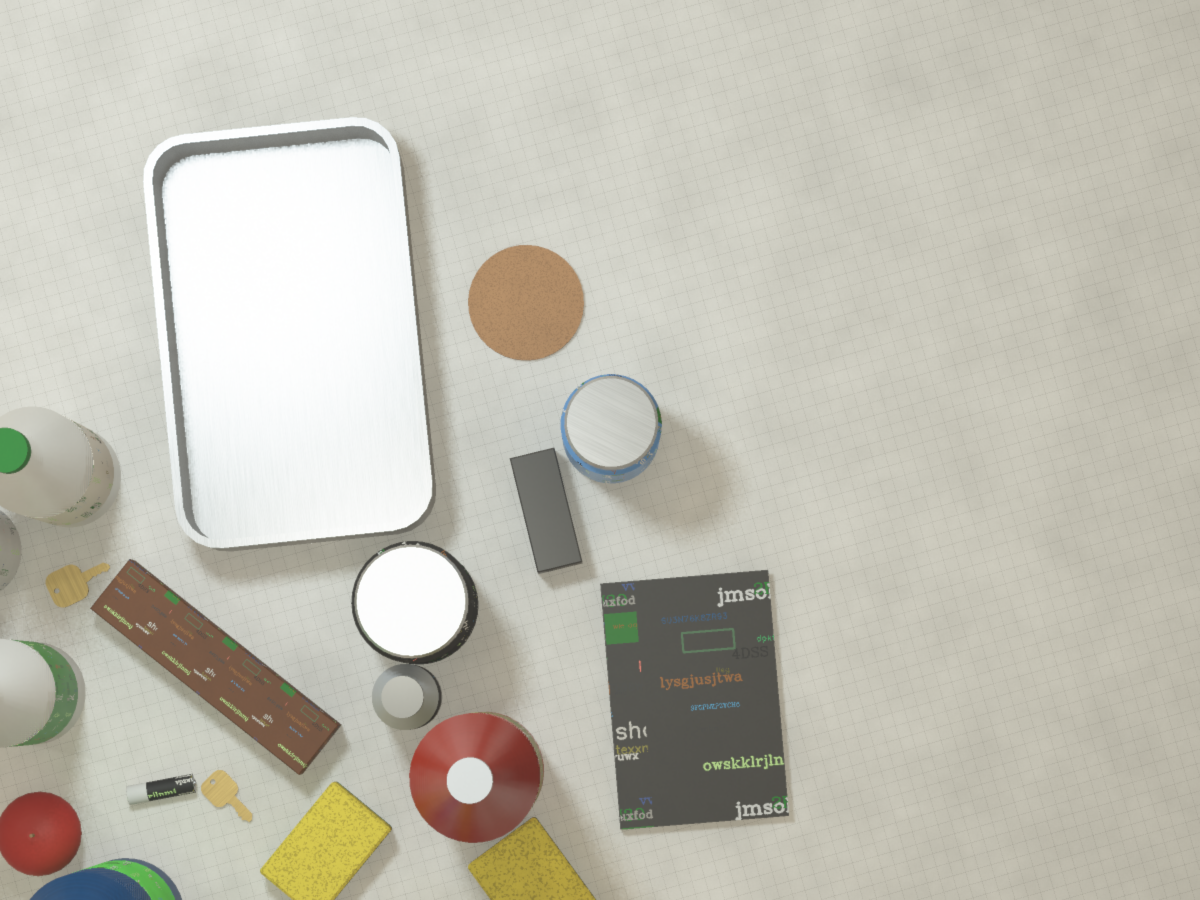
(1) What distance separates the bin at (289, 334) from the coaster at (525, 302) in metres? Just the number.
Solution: 0.18
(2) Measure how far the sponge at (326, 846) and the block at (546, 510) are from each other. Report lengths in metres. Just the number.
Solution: 0.29
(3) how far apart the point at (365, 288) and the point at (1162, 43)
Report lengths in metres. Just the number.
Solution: 0.63
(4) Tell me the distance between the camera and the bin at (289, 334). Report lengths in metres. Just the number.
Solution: 2.76
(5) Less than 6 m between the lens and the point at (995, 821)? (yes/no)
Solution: yes
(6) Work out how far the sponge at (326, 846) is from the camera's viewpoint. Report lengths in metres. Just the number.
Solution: 2.71
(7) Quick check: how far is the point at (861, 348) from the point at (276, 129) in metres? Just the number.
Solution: 0.46
